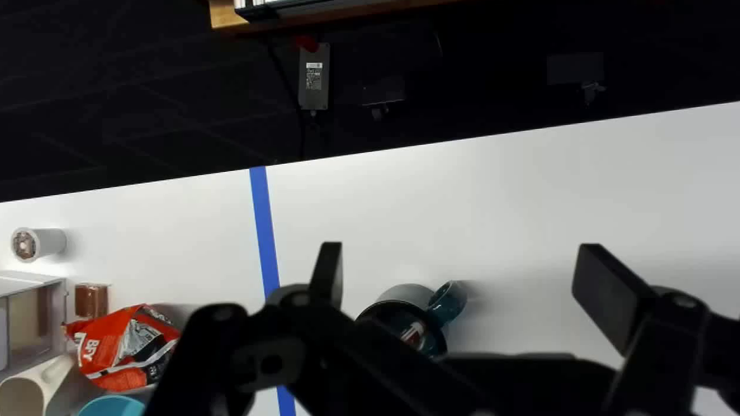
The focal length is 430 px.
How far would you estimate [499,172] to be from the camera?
498 mm

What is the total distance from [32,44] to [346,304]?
1827 millimetres

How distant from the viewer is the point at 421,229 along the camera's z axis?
1.724ft

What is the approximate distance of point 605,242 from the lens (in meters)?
0.48

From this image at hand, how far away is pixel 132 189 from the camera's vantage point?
2.026ft

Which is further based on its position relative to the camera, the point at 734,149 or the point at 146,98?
the point at 146,98

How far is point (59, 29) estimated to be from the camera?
5.345 feet

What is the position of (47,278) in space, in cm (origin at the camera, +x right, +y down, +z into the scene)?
(-48.3, 10.5, 65.6)

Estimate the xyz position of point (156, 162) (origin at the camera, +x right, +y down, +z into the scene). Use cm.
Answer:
(-76.8, -16.3, 157.4)

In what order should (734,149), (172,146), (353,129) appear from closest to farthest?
1. (734,149)
2. (353,129)
3. (172,146)

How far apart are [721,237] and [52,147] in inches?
79.72

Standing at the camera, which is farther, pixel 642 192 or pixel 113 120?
pixel 113 120

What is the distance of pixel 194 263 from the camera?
1.981 feet

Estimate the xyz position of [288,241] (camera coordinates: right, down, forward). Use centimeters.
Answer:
(-10.7, 4.4, 56.8)

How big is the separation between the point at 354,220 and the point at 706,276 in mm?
390

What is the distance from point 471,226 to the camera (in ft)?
1.68

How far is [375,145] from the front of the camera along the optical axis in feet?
4.64

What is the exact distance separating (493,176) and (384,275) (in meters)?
0.18

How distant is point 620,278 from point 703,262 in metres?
0.43

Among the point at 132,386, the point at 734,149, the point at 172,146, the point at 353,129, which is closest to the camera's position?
the point at 734,149

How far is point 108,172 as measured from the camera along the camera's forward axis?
1.63 metres

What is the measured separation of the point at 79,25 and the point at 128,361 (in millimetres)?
1565
